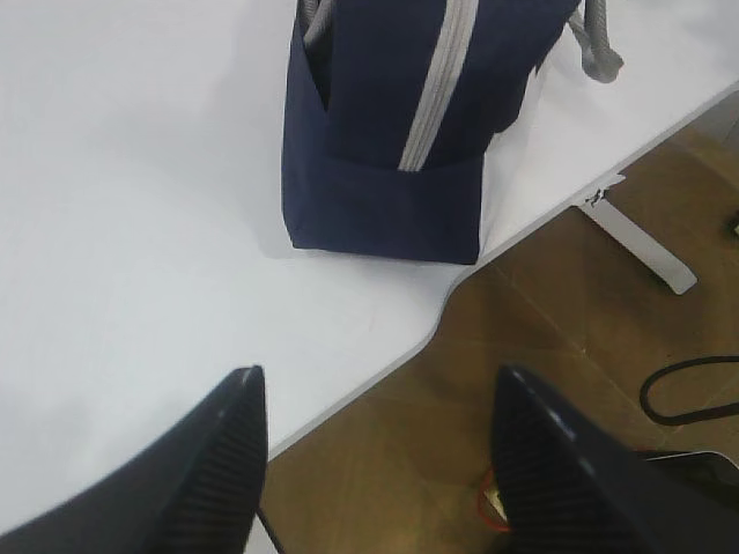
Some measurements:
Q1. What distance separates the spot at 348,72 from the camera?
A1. 291 millimetres.

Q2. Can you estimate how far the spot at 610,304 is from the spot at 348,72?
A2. 1085 millimetres.

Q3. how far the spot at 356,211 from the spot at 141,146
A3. 244 millimetres.

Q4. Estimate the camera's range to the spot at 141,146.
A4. 496 millimetres.

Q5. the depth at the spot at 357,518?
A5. 1066 millimetres.

